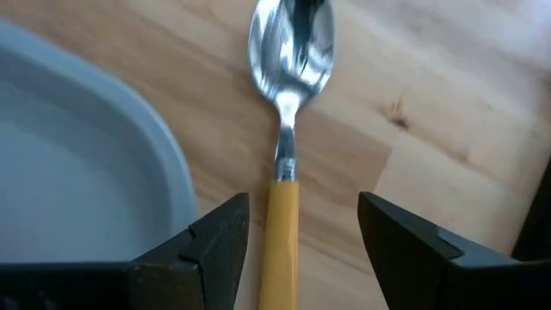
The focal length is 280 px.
Along the tool's pointing axis, how far past the tip is the spoon?
Options: 1.2 inches | 1.9 inches | 3.0 inches | 0.8 inches
1.9 inches
Across and up/down, how far is the spoon from where the TCP is pointing?
Options: left by 0.2 inches and up by 2.5 inches | left by 0.2 inches and down by 2.5 inches
left by 0.2 inches and up by 2.5 inches
